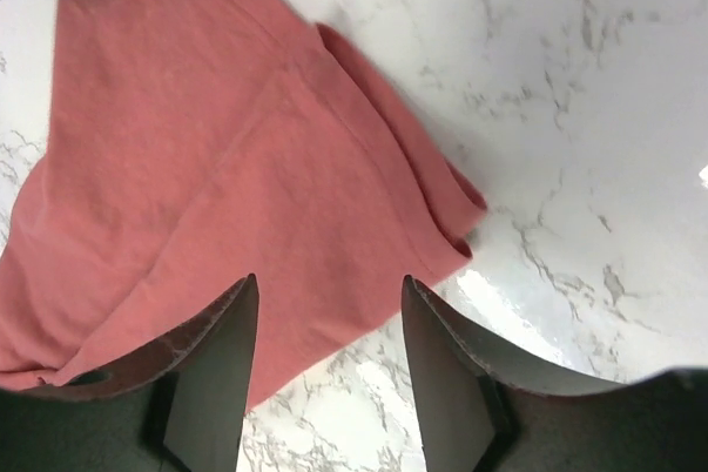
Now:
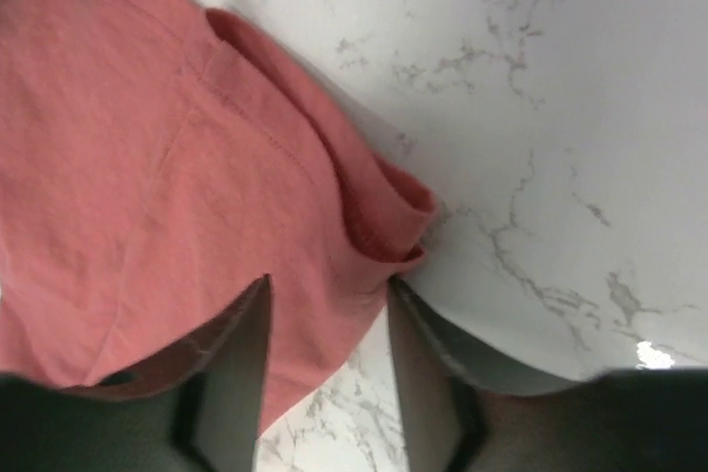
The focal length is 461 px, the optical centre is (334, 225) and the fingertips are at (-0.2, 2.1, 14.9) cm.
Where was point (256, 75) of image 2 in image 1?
[350, 82]
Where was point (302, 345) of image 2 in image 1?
[344, 308]
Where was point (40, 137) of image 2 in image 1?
[104, 100]
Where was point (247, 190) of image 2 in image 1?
[317, 174]
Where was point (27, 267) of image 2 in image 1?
[63, 217]
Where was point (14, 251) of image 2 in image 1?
[54, 201]
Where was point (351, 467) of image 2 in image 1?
[360, 418]
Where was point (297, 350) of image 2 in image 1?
[338, 311]
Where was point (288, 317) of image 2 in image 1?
[335, 283]
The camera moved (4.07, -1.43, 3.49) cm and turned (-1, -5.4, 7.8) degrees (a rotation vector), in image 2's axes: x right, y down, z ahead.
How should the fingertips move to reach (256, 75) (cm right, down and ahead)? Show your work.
Same point in image 1: (350, 82)
Lens distortion: small
Without the rotation = (350, 82) rotated by (1, 5.4, -7.8) degrees = (373, 68)
Shift in x = 373 - 256 = 117 px
Pixels from centre = 373 - 334 = 39 px
Depth = (focal length × move right - pixels from centre × move ahead) / shift = (461 × 4.07 - 39 × 3.49) / 117 = (1876.27 - 136.11) / 117 = 1740.16 / 117 = 14.9 cm
Right of the camera = (x - centre x) × depth / focal length = (256 - 334) × 14.9 / 461 = -2.5 cm
Down from the camera = (y - centre y) × depth / focal length = (75 - 225) × 14.9 / 461 = -4.8 cm
Offset = (right, down, depth) - fingertips = (-2.5, -4.8, 14.9) - (-0.2, 2.1, 14.9) = (-2.3, -6.9, 0.0) cm
Would the fingertips close on that exact spot? no
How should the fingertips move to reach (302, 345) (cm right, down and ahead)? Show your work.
Same point in image 1: (344, 308)
Lens distortion: small
Without the rotation = (344, 308) rotated by (1, 5.4, -7.8) degrees = (398, 295)
Shift in x = 398 - 302 = 96 px
Pixels from centre = 398 - 334 = 64 px
Depth = (focal length × move right - pixels from centre × move ahead) / shift = (461 × 4.07 - 64 × 3.49) / 96 = (1876.27 - 223.36) / 96 = 1652.91 / 96 = 17.2 cm
Right of the camera = (x - centre x) × depth / focal length = (302 - 334) × 17.2 / 461 = -1.2 cm
Down from the camera = (y - centre y) × depth / focal length = (345 - 225) × 17.2 / 461 = 4.5 cm
Offset = (right, down, depth) - fingertips = (-1.2, 4.5, 17.2) - (-0.2, 2.1, 14.9) = (-1.0, 2.4, 2.3) cm
Would the fingertips close on that exact spot? no
